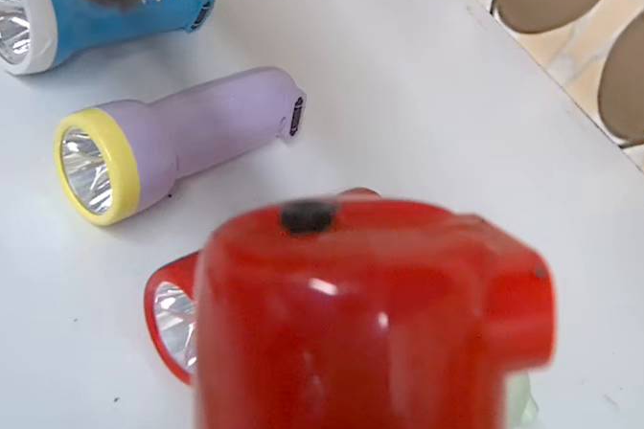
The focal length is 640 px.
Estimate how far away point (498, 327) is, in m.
0.065
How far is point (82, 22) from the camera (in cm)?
30.1
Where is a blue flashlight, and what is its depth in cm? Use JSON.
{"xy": [39, 21], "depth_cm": 28.4}
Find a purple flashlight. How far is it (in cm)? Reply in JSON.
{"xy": [128, 145], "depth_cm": 26.5}
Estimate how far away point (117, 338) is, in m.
0.252
